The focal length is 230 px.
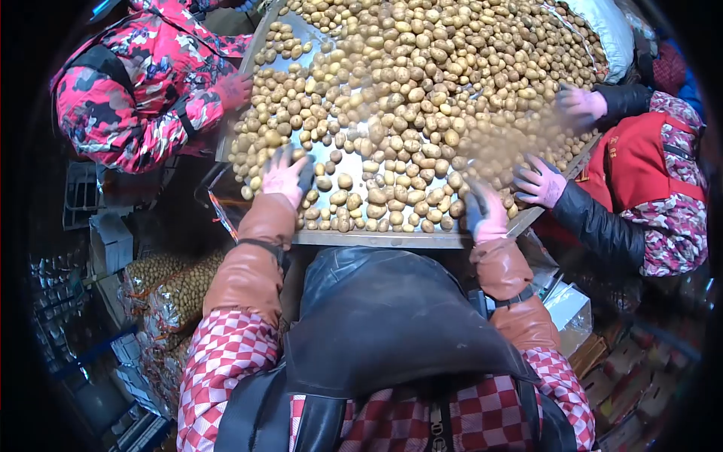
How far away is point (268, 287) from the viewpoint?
0.331 meters

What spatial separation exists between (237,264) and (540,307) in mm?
519

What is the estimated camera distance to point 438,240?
50.5cm

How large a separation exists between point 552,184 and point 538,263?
1.619 feet

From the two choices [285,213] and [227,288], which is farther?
[285,213]

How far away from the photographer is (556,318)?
0.590 meters

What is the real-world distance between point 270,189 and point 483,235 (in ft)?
1.470

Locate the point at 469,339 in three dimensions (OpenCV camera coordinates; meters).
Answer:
(0.083, 0.101, 0.178)

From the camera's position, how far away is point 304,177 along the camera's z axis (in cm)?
49.6

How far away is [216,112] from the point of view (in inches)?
15.60

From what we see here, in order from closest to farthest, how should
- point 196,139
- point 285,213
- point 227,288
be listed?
1. point 227,288
2. point 285,213
3. point 196,139

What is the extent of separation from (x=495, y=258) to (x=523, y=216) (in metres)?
0.207

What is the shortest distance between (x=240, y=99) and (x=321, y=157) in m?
0.276

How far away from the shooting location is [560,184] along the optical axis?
426mm

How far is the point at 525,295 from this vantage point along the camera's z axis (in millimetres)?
344

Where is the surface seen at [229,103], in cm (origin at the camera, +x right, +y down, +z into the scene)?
(-36.8, -30.6, 43.2)

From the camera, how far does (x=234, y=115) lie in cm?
48.7

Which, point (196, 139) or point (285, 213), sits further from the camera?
point (196, 139)

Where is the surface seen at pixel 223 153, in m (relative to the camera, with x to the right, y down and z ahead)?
(-0.422, -0.200, 0.513)

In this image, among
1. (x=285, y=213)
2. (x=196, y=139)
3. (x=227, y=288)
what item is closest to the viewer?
(x=227, y=288)

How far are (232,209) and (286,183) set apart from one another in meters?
0.378

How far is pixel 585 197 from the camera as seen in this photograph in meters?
0.377
